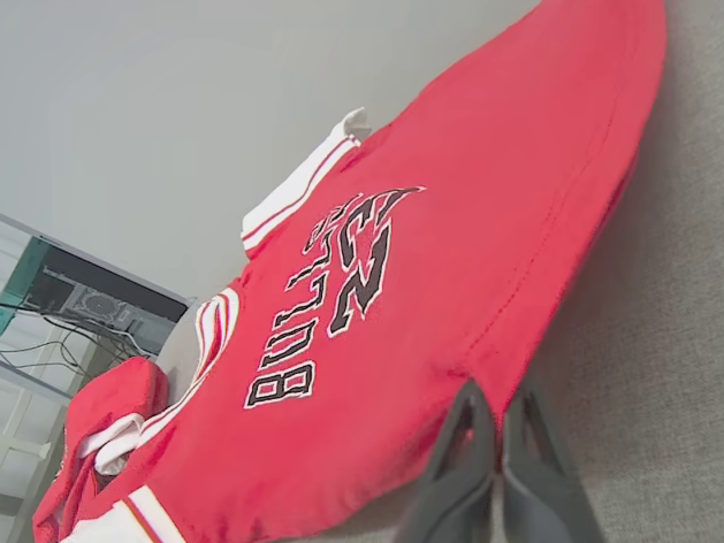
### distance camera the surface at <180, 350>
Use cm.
60.3 centimetres or so.

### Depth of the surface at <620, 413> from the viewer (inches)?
I'd estimate 6.3 inches.

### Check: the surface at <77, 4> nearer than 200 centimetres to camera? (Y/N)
Y

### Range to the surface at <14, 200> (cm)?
Somewhere near 107.6 centimetres.

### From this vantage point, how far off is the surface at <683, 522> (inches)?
The camera is 5.2 inches from the surface at <683, 522>.

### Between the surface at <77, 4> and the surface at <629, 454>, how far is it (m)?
~0.808 metres

